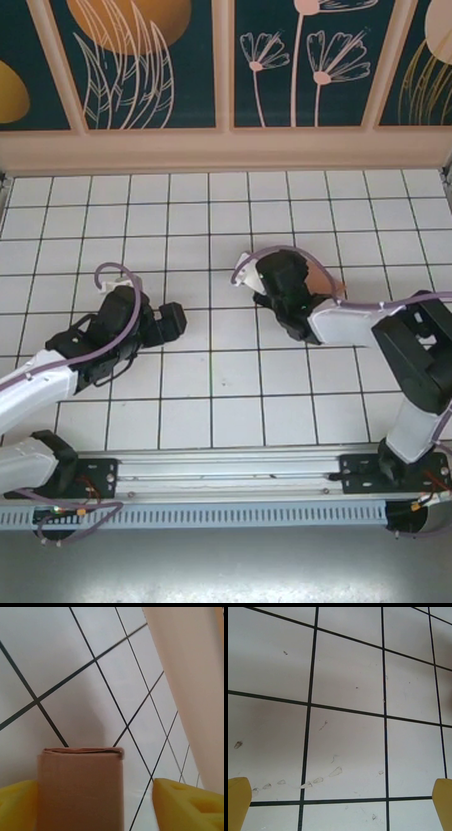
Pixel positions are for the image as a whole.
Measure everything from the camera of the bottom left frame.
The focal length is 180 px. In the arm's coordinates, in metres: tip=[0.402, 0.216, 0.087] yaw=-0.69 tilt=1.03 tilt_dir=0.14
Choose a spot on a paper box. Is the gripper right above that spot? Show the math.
Paper box: pixel (79, 791)
Where the gripper would land: (94, 788)
Offset right in the image ≈ -0.012 m
Offset up in the image ≈ 0.000 m
Image right, in the arm's axes = (cos(yaw), sin(yaw)) = (cos(-0.69), sin(-0.69)) = (0.771, -0.637)
Image up, in the arm's axes = (-sin(yaw), cos(yaw)) = (0.637, 0.771)
Move = offset right × image right + offset up × image up = -0.012 × (0.771, -0.637) + 0.000 × (0.637, 0.771) = (-0.009, 0.008) m
Goal = tip + move = (0.402, 0.216) + (-0.009, 0.008) = (0.393, 0.224) m
Length of the move = √((-0.009)² + 0.008²) = 0.012 m
Lined up (within 0.02 m)? 0.012 < 0.02, so yes
